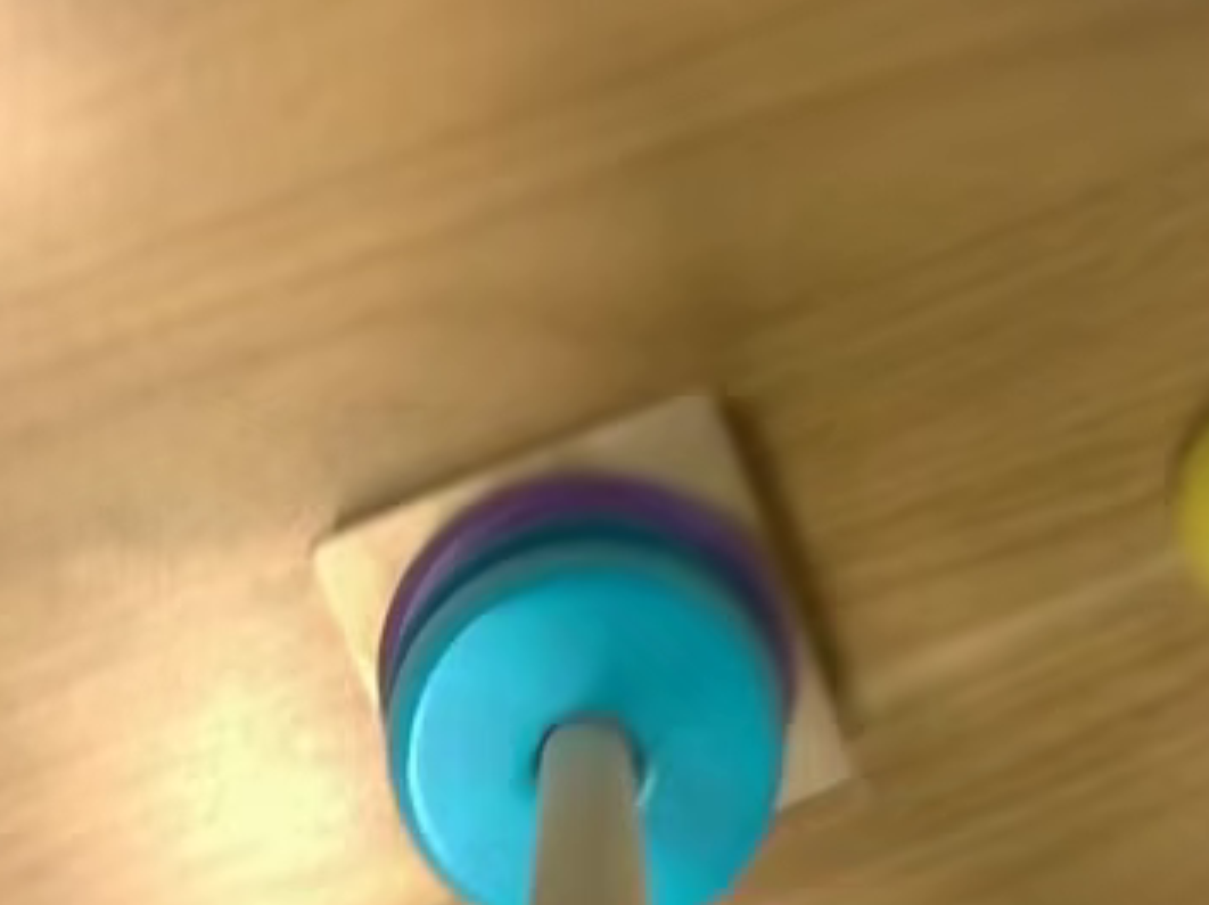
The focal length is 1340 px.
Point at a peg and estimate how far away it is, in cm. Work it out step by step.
Location: (589, 862)
Edge pixels: (537, 850), (640, 850)
Size in the image = 640 - 537 = 103 px
Physical size ~ 1.2 cm
Distance = focal length * physical size / size in the image = 1340 * 1.2 / 103 = 15.6 cm
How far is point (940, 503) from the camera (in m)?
0.282
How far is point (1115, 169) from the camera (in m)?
0.272
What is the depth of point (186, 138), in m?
0.264
